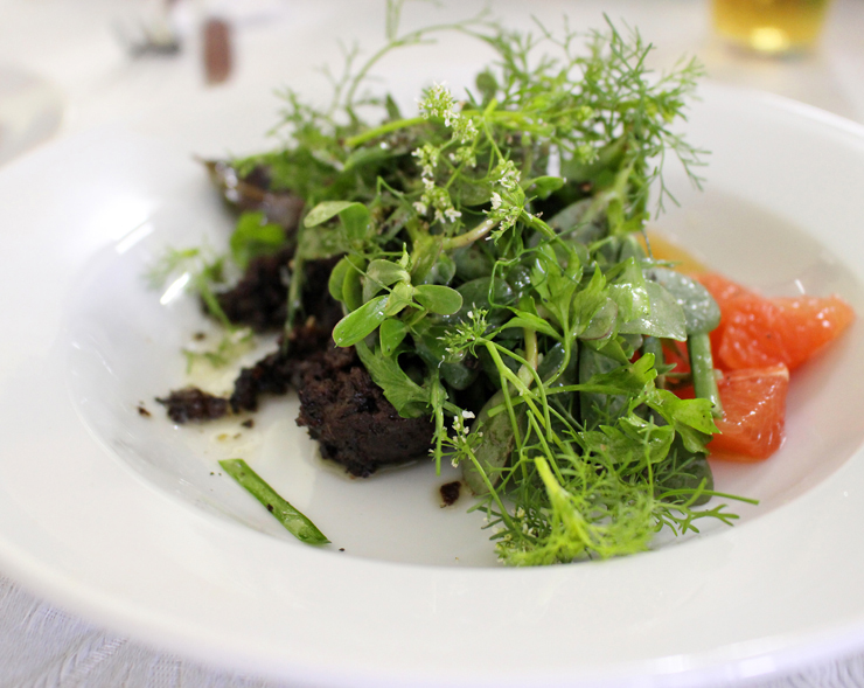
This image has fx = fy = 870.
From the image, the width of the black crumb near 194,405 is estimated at 0.008 meters.
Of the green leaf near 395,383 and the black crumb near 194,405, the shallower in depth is the green leaf.
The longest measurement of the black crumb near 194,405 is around 0.018 meters.
